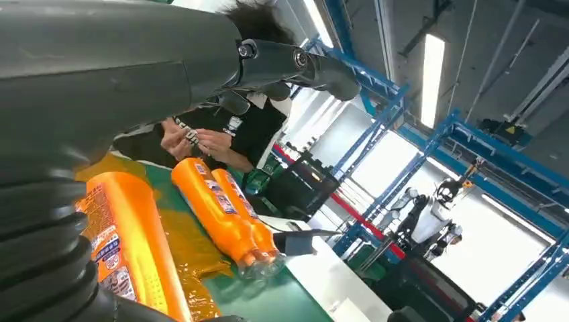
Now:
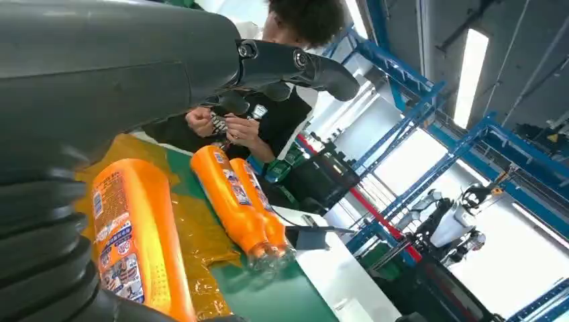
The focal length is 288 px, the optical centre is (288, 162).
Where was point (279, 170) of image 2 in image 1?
[258, 182]
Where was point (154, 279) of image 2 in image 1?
[148, 290]
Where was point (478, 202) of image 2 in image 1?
[452, 196]
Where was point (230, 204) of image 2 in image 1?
[216, 214]
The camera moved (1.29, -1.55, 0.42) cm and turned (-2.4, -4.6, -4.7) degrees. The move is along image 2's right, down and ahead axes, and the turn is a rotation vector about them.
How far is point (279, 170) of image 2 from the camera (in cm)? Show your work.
In image 1: (258, 182)
Lens distortion: small
With the camera's turn undone = (258, 182) rotated by (2.4, 4.6, 4.7) degrees = (280, 168)
Disparity in y = 168 - 170 = -2 px, too small to triangulate
Depth: about 246.5 cm
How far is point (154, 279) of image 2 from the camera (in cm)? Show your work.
In image 1: (148, 290)
Lens distortion: small
With the camera's turn undone = (148, 290) rotated by (2.4, 4.6, 4.7) degrees = (169, 261)
Disparity in y = 261 - 279 = -18 px
Pixels from centre = 261 - 162 = 99 px
Depth = (focal length * move down - pixels from centre * move ahead) / disparity = (288 * (-1.55) - 99 * 0.42) / (-18) = (-446.4 - 41.58) / (-18) = -487.98 / (-18) = 27.1 cm
